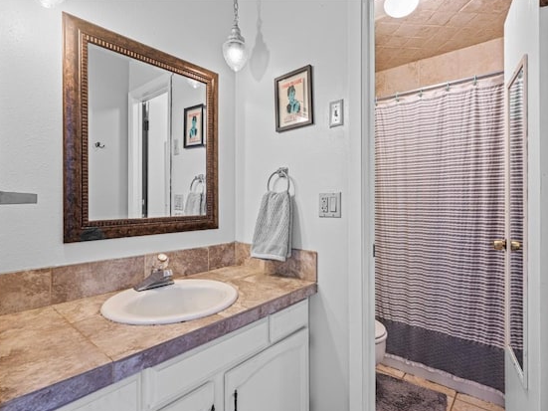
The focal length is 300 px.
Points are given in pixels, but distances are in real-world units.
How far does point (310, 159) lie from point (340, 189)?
0.21m

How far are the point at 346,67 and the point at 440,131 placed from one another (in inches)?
40.5

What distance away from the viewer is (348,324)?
1.27 metres

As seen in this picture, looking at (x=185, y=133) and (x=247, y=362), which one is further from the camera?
(x=185, y=133)

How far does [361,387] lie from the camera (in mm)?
1236

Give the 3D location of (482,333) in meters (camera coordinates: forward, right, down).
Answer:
(1.76, 1.26, 0.77)

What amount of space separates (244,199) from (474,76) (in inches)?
64.4

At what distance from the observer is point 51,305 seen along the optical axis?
42.3 inches

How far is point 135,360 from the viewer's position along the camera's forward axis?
29.4 inches

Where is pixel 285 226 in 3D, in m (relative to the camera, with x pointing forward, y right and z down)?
(1.39, 0.06, 0.10)

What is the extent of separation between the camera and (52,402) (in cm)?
63

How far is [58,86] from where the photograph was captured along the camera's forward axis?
1.11 m

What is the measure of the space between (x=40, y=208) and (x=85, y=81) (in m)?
0.49

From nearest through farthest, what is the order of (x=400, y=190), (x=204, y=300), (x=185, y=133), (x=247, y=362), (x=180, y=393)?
(x=180, y=393) → (x=247, y=362) → (x=204, y=300) → (x=185, y=133) → (x=400, y=190)

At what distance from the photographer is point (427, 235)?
6.48 feet

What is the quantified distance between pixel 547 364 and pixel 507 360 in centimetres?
53

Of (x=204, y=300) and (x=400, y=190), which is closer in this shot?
(x=204, y=300)

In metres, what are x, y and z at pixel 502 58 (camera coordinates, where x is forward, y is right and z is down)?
(1.89, 1.47, -0.95)

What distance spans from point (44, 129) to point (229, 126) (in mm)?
846

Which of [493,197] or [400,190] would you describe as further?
[400,190]

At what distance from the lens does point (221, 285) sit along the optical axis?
127 centimetres

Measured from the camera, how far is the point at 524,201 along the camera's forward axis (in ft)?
3.74

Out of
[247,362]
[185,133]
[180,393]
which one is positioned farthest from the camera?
[185,133]
